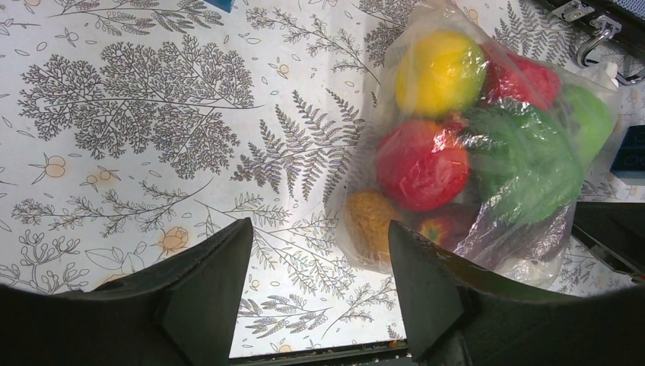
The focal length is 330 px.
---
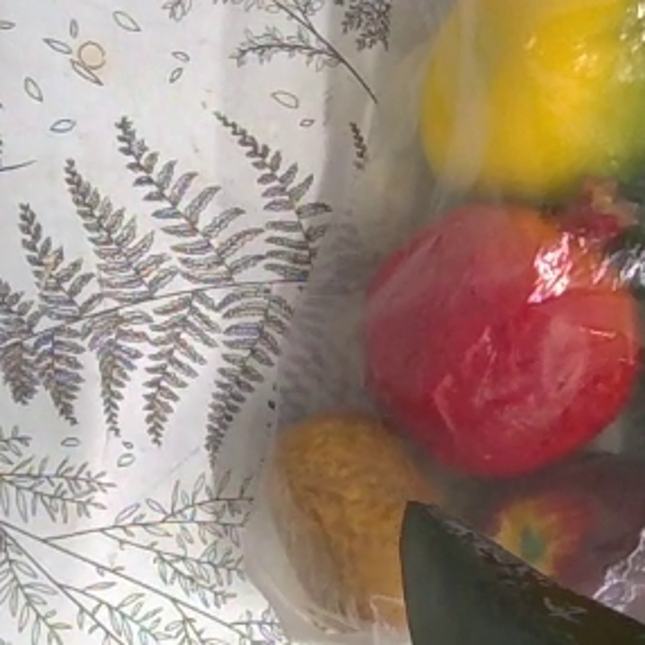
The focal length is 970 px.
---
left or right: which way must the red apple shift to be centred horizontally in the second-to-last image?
Left.

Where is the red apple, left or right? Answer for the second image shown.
Right.

